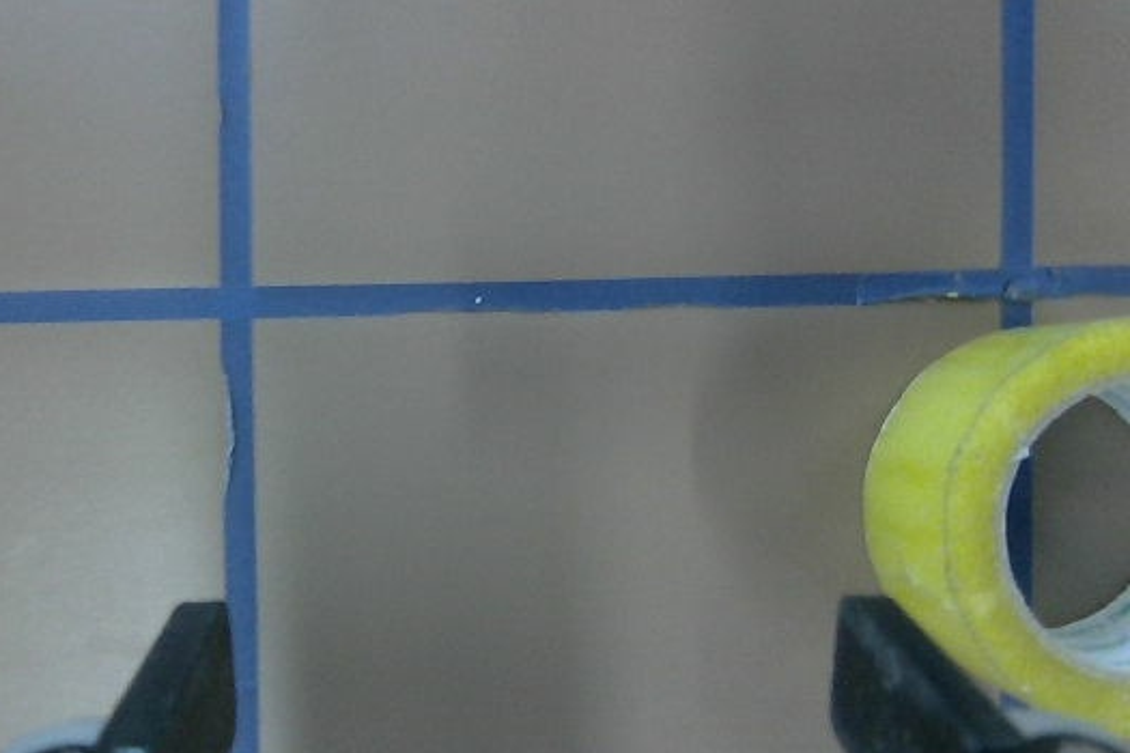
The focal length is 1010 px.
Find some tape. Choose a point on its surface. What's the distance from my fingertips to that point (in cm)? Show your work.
Where the fingertips would meet: pixel (531, 632), depth ~ 15.9 cm
Tape: pixel (969, 418), depth ~ 27.2 cm
Ahead = object depth - fingertip depth = 27.2 - 15.9 = 11.3 cm
Right of the fingertips ~ 12.7 cm
Down from the fingertips ~ -3.0 cm
Straight-line distance = sqrt(ahead**2 + right**2 + down**2) = sqrt(11.3**2 + 12.7**2 + (-3.0)**2) = 17.3 cm
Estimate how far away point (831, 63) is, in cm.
31.7
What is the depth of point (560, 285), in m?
0.317
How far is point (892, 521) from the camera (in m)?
0.296
